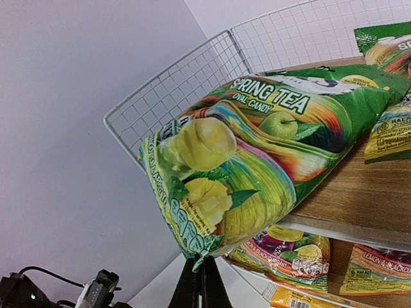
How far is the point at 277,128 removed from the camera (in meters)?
0.098

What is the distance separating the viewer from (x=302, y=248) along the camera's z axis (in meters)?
0.193

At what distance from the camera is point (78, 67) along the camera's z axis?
0.416 meters

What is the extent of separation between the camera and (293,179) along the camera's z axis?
87 millimetres

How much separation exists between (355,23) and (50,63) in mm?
532

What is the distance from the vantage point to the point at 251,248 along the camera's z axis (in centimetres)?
24.1

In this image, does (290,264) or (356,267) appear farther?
(290,264)

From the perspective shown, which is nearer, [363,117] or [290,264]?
[363,117]

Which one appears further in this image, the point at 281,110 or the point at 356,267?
the point at 356,267

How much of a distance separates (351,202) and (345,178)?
0.016 m

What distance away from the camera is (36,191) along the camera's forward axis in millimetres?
406

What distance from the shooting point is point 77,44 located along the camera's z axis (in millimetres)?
402

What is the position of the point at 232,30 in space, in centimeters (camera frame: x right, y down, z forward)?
(4.0, -16.0, 25.3)

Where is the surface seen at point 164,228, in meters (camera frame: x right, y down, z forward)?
(-0.107, 0.216, 0.615)

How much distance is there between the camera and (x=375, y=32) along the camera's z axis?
134mm

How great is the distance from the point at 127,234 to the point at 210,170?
54.7cm

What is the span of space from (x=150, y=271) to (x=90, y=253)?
200 mm
